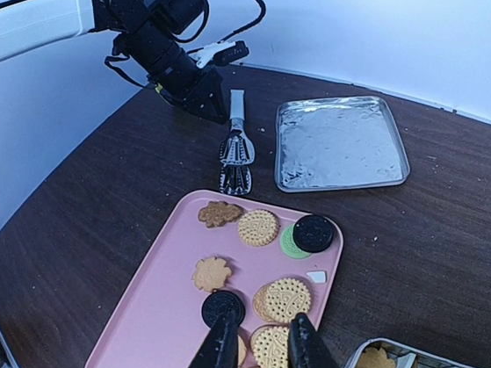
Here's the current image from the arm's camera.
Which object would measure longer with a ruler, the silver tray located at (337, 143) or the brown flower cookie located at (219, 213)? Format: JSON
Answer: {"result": "silver tray"}
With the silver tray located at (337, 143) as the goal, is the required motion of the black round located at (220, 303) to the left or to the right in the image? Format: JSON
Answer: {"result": "right"}
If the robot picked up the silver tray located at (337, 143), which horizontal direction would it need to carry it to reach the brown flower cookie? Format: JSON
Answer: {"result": "left"}
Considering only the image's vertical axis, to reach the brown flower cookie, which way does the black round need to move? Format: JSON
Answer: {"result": "up"}
